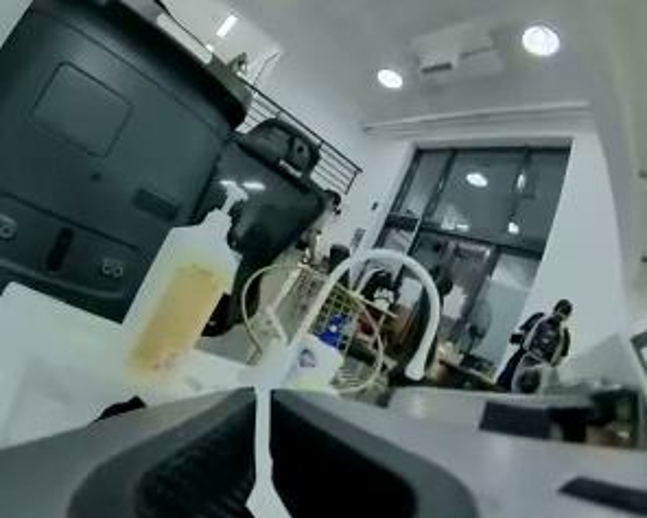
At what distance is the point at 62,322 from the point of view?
0.383 m

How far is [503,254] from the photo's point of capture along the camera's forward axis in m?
5.449

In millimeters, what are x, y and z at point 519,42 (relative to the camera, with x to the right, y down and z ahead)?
(2927, -2971, 3944)

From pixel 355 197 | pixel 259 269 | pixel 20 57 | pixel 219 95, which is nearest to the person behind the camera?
pixel 20 57

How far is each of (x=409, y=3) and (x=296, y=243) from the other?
482.4 centimetres

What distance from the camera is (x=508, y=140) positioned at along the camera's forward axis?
5.634m

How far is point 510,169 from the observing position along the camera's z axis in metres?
5.787

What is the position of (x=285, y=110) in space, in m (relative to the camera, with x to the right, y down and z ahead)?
(-0.729, -3.092, 6.404)

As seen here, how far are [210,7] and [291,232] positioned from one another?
19.942 feet

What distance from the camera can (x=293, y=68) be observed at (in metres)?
6.239

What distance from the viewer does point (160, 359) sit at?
1.366ft

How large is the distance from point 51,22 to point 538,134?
6.292m

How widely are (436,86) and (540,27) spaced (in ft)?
8.565

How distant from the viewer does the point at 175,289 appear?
1.307 feet

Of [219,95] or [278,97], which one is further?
[278,97]

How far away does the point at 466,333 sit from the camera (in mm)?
5213

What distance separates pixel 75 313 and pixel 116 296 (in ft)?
0.698

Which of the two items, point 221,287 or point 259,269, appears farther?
point 259,269

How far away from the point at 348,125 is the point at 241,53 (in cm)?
293.3

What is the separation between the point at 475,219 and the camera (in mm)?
6064

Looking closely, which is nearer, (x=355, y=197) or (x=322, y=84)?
(x=322, y=84)

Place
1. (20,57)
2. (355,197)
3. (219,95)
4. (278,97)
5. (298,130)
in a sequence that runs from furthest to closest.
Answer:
(355,197)
(278,97)
(298,130)
(219,95)
(20,57)

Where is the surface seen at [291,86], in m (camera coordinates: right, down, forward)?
(-0.575, -3.609, 6.325)
